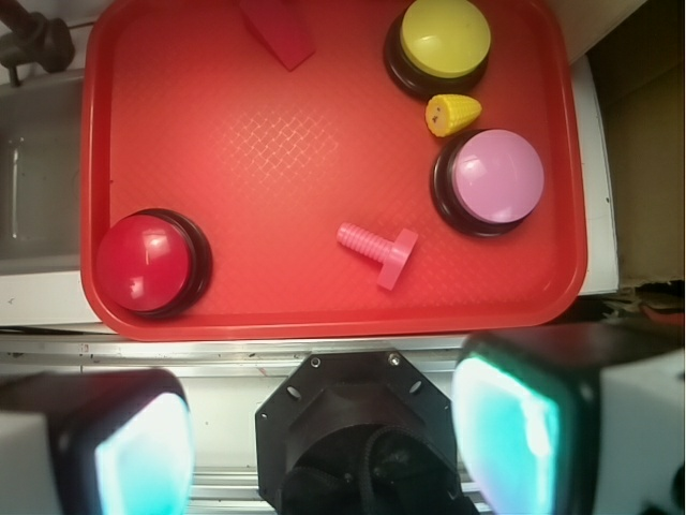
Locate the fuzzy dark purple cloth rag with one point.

The camera can't see the fuzzy dark purple cloth rag from here.

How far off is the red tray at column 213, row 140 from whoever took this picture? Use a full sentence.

The red tray at column 213, row 140 lies at roughly 292 millimeters from the camera.

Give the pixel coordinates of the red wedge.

column 280, row 29

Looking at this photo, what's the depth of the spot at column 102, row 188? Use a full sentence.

The depth of the spot at column 102, row 188 is 284 millimeters.

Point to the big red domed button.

column 147, row 264

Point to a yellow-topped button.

column 441, row 45

